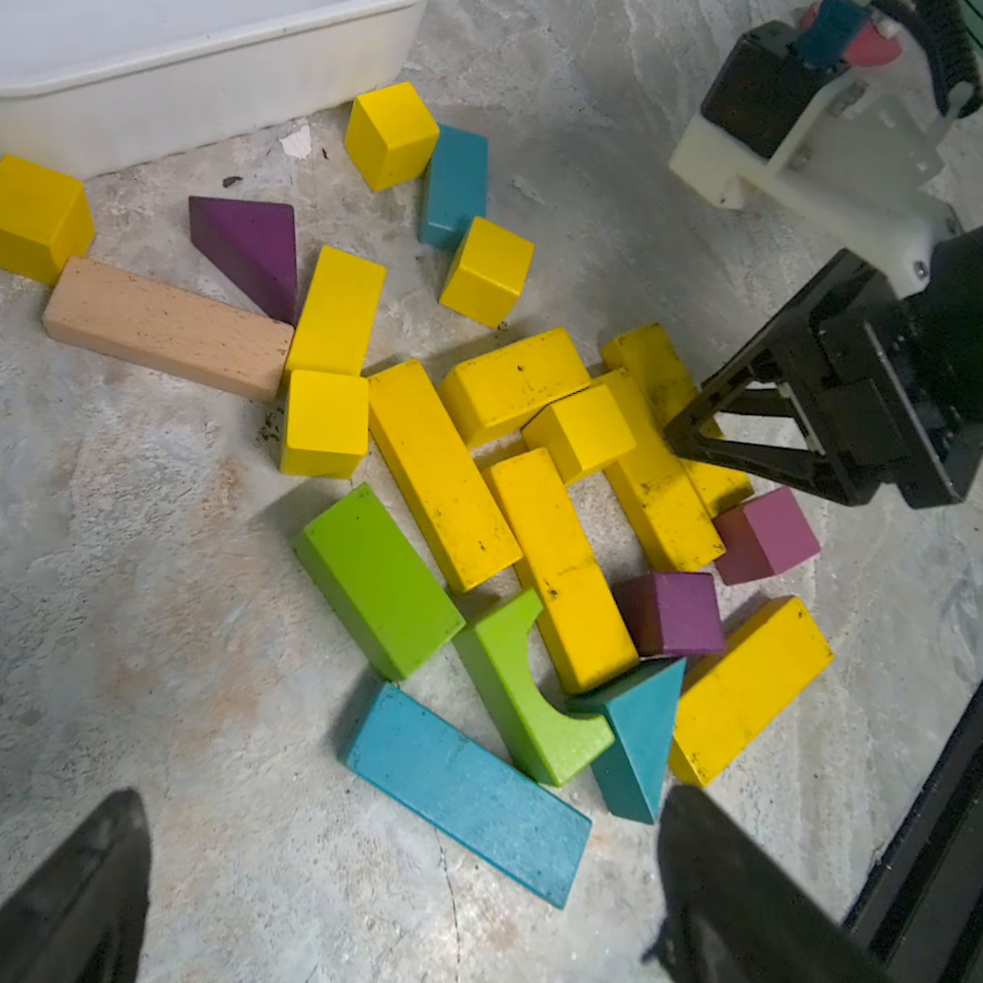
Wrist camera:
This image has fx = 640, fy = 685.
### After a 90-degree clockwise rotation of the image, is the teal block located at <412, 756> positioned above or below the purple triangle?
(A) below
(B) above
A

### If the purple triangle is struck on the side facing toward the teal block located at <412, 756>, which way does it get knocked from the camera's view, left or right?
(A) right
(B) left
B

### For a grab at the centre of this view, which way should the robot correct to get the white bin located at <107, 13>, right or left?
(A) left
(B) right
A

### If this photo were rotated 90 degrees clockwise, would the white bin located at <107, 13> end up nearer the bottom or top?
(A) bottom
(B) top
B

